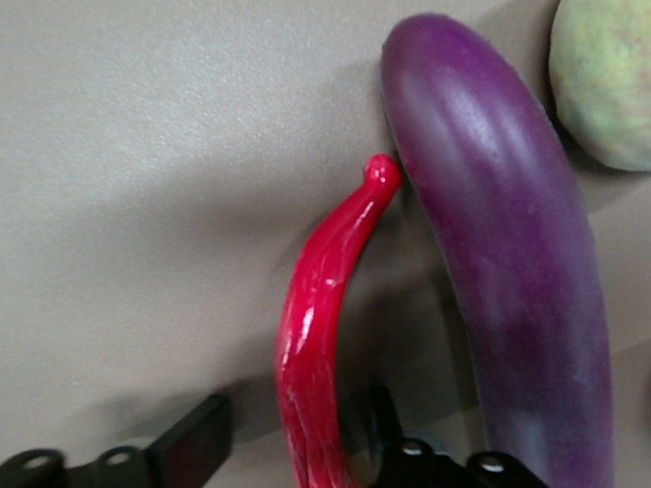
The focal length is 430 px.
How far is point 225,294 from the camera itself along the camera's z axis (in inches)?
5.39

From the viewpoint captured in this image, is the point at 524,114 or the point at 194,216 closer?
the point at 524,114

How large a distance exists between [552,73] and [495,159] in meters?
0.047

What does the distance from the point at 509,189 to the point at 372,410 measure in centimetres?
8.2

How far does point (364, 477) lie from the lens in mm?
155

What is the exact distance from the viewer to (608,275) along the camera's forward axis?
0.152 metres

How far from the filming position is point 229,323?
13.9 cm

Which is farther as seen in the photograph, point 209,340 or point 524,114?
point 209,340

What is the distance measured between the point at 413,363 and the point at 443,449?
0.122ft

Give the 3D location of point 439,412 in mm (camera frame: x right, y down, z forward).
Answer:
(41, 61, 155)

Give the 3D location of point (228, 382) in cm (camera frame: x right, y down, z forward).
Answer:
(-3.2, 4.6, 14.3)

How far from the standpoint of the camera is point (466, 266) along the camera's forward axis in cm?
11.9

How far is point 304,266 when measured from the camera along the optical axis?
127mm

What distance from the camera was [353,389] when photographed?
15.0 cm

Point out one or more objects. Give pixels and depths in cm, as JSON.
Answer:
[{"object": "chili", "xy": [317, 342], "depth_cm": 12.2}]

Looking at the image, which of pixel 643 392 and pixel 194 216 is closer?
pixel 194 216

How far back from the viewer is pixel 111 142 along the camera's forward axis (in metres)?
0.126

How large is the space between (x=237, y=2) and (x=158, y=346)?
0.107 meters
